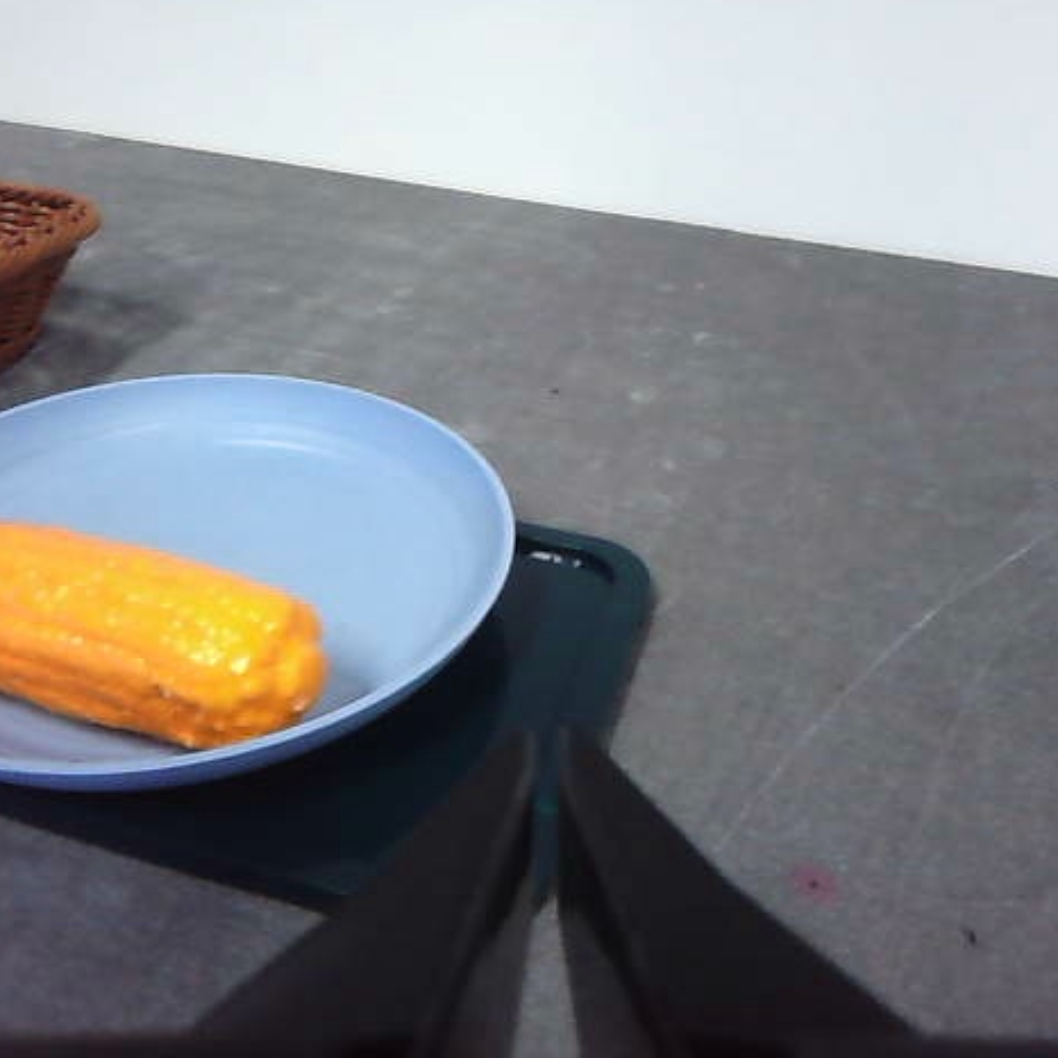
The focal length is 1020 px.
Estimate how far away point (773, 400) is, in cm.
49.9
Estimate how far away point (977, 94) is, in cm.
63.8
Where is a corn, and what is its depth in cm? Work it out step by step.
Pixel: (121, 636)
Endpoints: (70, 716), (115, 542)
Size in pixels = √((115 − 70)² + (716 − 542)²) = 180 px
Real size ≈ 4.6 cm
Distance from the camera = focal length × real size / size in pixels = 1020 × 4.6 / 180 = 26.1 cm
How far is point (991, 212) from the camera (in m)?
0.671
